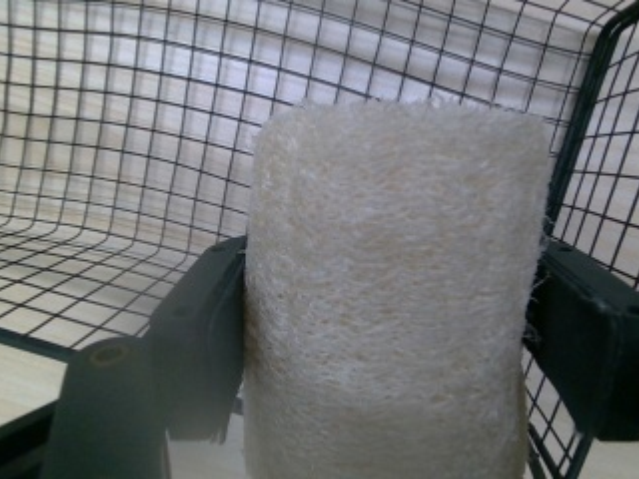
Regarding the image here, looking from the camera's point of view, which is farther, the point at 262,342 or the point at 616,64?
the point at 616,64

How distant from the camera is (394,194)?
0.066 meters

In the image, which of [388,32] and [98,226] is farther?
[98,226]

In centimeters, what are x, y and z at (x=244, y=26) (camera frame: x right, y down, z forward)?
(-3.1, -8.9, 18.4)

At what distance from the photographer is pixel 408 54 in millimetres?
173

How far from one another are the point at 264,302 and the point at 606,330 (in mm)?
57

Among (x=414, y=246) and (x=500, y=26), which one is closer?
(x=414, y=246)

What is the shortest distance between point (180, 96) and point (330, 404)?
164mm

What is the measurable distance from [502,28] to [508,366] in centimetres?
14.5

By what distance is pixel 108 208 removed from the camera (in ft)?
0.695

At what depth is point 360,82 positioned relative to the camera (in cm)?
18.0

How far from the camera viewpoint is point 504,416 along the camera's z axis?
0.244 feet

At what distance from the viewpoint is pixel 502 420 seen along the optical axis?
0.074 metres

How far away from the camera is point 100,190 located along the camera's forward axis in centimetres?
21.1

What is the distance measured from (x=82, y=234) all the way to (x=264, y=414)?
174 millimetres

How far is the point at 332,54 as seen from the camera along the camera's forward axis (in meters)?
0.180

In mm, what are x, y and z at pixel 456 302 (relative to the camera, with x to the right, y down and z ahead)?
(22, 10, 69)

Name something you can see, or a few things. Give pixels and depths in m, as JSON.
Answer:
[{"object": "cream loofah sponge", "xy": [394, 300], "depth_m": 0.069}]
